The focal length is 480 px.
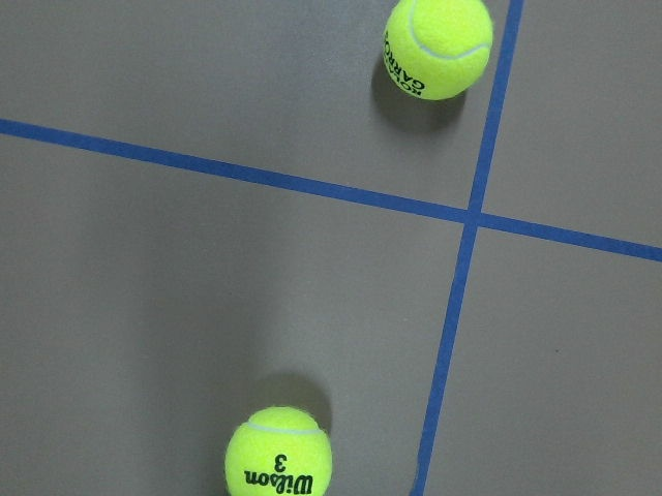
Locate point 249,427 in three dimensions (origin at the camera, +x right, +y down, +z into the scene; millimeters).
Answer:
(-52, 115, 304)

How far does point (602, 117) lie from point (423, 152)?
13.3 cm

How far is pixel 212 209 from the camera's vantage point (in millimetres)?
338

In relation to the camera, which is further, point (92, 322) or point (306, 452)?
point (92, 322)

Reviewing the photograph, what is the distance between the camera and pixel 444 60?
28.4 centimetres

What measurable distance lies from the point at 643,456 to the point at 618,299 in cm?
12.3

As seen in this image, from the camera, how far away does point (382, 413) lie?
349 millimetres

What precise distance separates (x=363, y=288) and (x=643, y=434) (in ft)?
0.79

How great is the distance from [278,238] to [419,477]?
20.6 centimetres

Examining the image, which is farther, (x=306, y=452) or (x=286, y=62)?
(x=286, y=62)

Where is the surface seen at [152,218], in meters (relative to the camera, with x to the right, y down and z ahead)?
(-0.126, -0.020, 0.336)

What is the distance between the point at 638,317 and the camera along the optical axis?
353mm

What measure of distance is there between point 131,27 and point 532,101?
0.941ft

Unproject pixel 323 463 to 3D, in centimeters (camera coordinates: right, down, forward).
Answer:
(-0.5, 13.5, 29.6)

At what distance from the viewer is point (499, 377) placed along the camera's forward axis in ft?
1.15

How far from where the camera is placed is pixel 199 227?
338 mm

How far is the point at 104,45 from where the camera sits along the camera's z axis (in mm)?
329

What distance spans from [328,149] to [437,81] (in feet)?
0.29

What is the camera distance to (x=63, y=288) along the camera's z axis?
13.19 inches

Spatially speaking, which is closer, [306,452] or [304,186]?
[306,452]

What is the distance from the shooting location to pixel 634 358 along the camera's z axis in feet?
1.17
